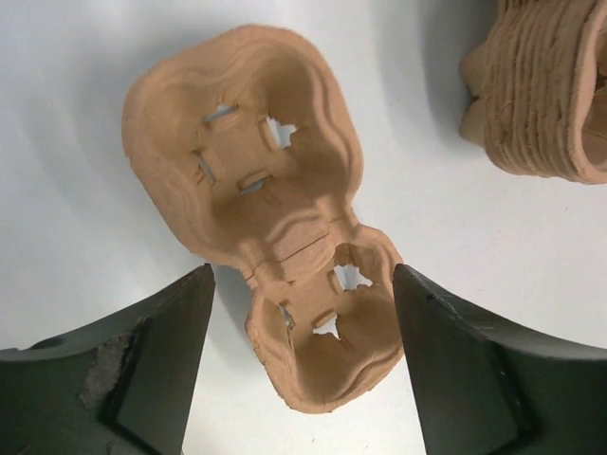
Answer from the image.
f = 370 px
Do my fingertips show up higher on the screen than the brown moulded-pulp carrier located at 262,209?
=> No.
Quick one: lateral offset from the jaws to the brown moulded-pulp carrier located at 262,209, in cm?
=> Left 2.2 cm.
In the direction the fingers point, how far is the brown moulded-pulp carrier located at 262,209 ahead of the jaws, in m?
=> Approx. 0.057 m.
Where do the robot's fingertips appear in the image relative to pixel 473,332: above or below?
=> Above.
